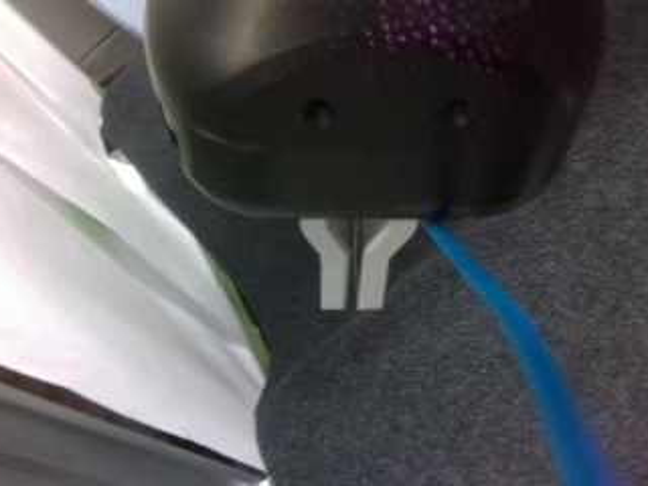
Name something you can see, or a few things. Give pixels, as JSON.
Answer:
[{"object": "blue cable", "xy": [535, 355]}]

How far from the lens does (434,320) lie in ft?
1.565

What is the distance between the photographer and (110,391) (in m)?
0.343

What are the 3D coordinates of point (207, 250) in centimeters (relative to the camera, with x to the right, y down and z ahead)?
(-14.6, 0.9, 76.7)

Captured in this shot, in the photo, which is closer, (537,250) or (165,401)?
(165,401)

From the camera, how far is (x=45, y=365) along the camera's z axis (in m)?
0.307

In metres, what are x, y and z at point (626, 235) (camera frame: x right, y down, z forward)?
(0.209, -0.005, 0.434)

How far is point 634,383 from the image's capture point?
1.296 feet

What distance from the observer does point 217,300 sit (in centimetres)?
65.0

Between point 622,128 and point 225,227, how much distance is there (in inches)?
18.02

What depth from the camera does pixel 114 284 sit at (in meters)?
0.458

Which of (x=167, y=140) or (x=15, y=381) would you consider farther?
(x=167, y=140)

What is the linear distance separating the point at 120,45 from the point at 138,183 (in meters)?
0.660

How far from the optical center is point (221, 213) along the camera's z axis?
0.764m

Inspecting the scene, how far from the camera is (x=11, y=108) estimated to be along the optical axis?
0.541 m

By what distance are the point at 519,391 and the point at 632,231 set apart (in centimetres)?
13.6

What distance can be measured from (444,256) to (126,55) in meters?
1.058

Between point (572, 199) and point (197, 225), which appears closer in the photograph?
point (572, 199)
